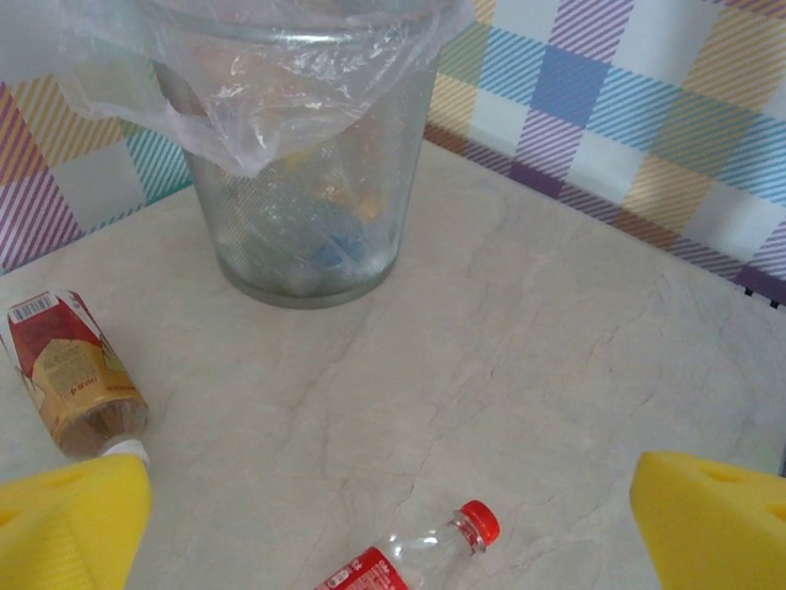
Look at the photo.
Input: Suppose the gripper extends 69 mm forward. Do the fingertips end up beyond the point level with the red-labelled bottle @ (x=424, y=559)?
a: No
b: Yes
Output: a
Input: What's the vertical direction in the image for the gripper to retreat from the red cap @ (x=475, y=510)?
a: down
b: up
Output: b
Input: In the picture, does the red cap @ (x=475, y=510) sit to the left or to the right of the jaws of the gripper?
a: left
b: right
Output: b
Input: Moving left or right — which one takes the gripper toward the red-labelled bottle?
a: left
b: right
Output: b
